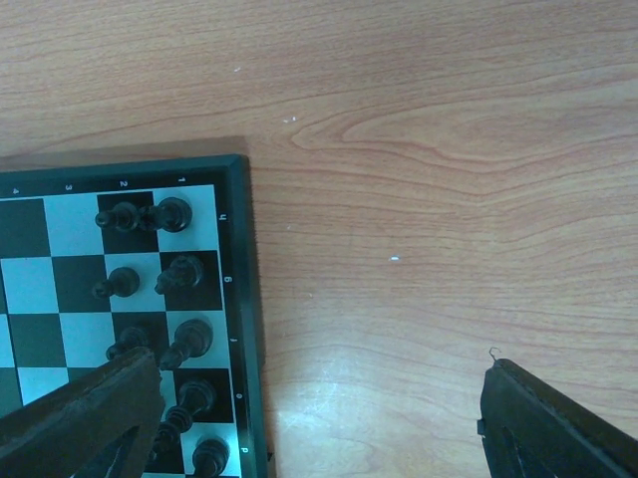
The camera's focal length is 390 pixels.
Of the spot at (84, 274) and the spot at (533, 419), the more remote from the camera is the spot at (84, 274).
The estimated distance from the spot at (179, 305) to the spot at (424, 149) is 14.8 centimeters.
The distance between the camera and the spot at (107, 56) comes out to 20.7 centimeters.
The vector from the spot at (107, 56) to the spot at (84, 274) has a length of 11.8 centimeters.
